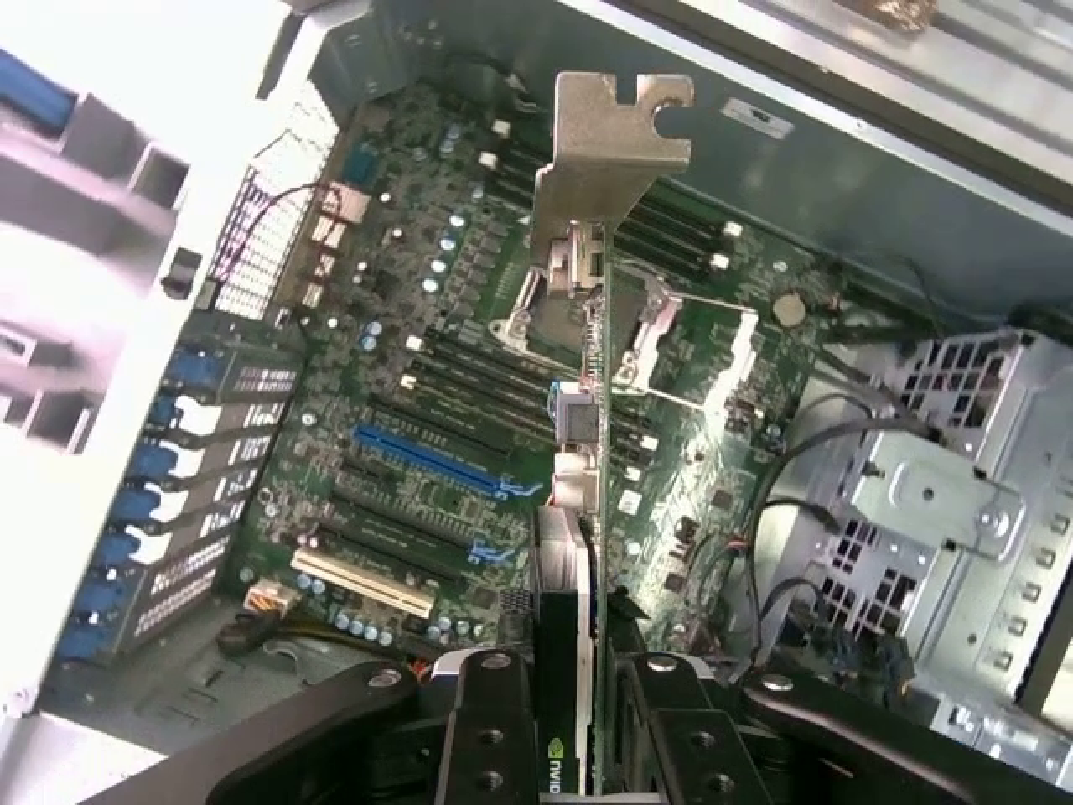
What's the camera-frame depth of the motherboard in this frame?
39.6 cm.
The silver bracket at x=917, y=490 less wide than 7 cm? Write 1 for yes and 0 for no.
1
